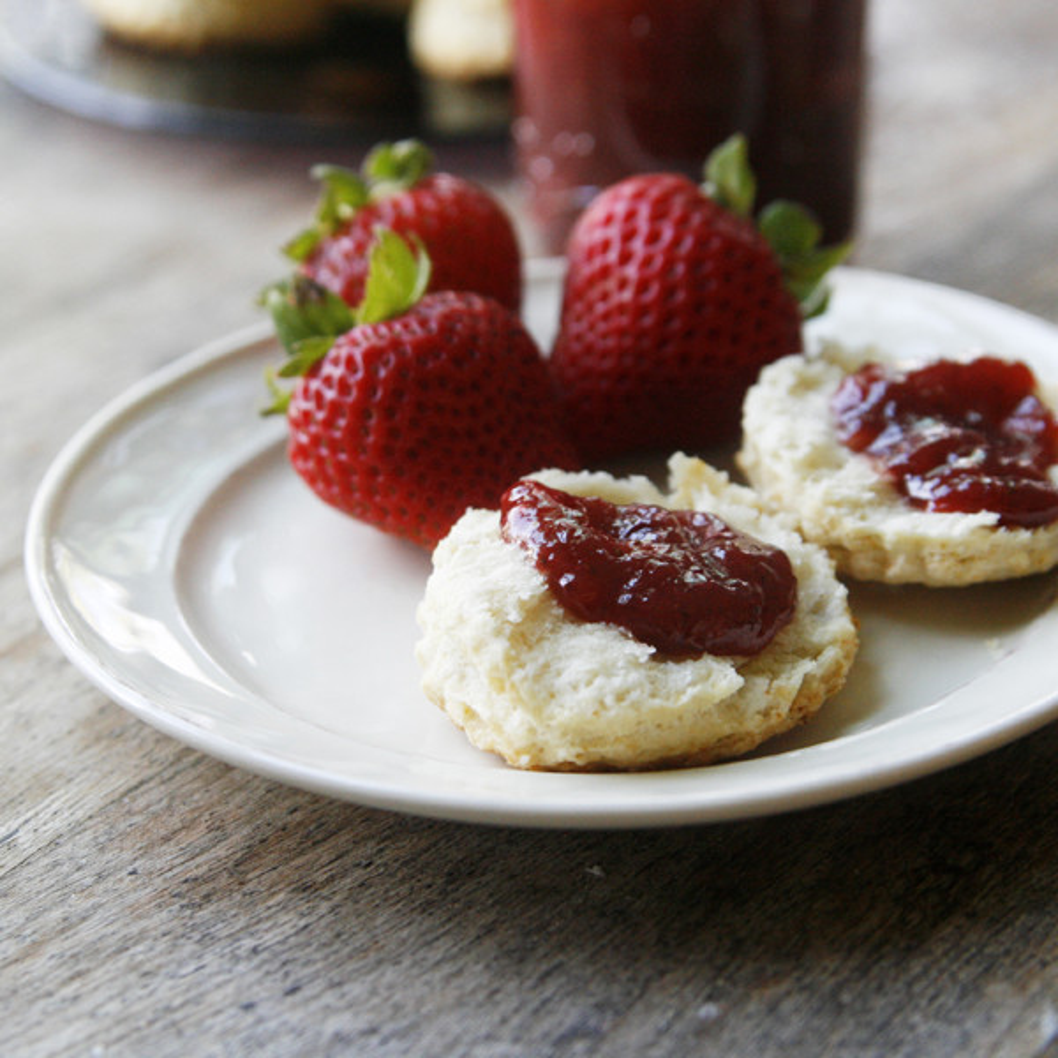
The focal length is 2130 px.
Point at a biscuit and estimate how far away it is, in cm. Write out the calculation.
Location: (610, 670)
Edge pixels: (417, 649), (854, 649)
Apparent size = 854 − 417 = 437 px
Physical size ≈ 5.8 cm
Depth = focal length × physical size ÷ apparent size = 2130 × 5.8 ÷ 437 = 28.3 cm
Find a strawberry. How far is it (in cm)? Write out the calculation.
Location: (681, 305)
Edge pixels: (582, 454), (752, 175)
Apparent size = √((752 − 582)² + (454 − 175)²) = 327 px
Physical size ≈ 5.4 cm
Depth = focal length × physical size ÷ apparent size = 2130 × 5.4 ÷ 327 = 35.2 cm
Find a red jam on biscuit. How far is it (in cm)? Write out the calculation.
Location: (653, 572)
Edge pixels: (501, 515), (790, 618)
Apparent size = √((790 − 501)² + (618 − 515)²) = 307 px
Physical size ≈ 4.2 cm
Depth = focal length × physical size ÷ apparent size = 2130 × 4.2 ÷ 307 = 29.1 cm
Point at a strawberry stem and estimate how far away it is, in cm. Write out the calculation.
Location: (776, 226)
Edge pixels: (715, 150), (829, 295)
Apparent size = √((829 − 715)² + (295 − 150)²) = 184 px
Physical size ≈ 3.1 cm
Depth = focal length × physical size ÷ apparent size = 2130 × 3.1 ÷ 184 = 35.9 cm
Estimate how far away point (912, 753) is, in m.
0.266
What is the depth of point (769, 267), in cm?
34.9
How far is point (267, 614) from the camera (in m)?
0.322
